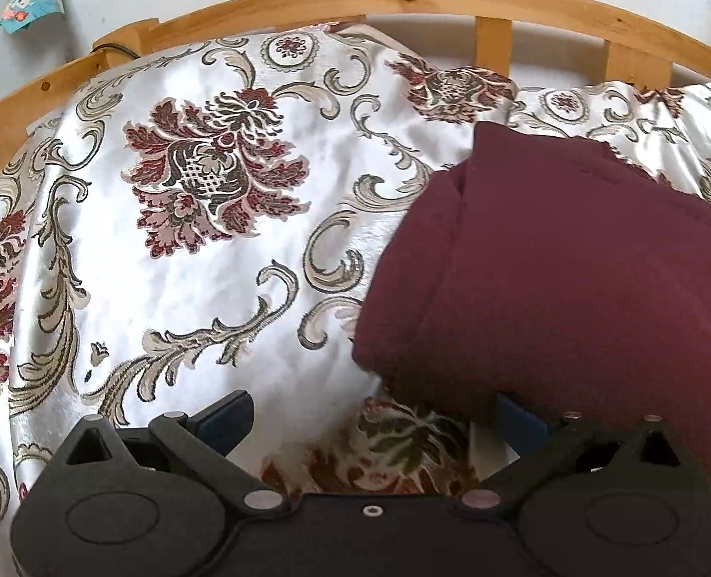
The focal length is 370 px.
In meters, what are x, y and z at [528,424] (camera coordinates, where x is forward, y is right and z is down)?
(0.106, 0.056, 0.044)

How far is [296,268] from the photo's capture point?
0.809ft

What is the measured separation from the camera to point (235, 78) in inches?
12.40

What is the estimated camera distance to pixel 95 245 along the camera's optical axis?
20.7cm

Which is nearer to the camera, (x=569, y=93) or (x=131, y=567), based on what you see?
(x=131, y=567)

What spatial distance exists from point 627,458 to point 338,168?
0.290 metres

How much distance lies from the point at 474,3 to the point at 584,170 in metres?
0.277

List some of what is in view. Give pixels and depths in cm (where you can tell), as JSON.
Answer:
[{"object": "floral bedspread", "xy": [210, 171], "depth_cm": 26.8}, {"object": "folded maroon garment", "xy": [567, 279]}]

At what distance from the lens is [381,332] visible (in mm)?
188

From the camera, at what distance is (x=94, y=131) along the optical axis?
241 millimetres

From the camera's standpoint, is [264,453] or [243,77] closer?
[264,453]

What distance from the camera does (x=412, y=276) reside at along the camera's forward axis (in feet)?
0.667

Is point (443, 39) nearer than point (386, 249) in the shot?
No

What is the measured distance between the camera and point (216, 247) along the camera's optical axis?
0.245 meters

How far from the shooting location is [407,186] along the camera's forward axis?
289 millimetres

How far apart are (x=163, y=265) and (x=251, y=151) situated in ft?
0.417

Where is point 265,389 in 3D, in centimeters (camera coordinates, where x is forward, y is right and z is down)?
(19.0, -4.9, 5.3)

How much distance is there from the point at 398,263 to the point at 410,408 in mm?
83
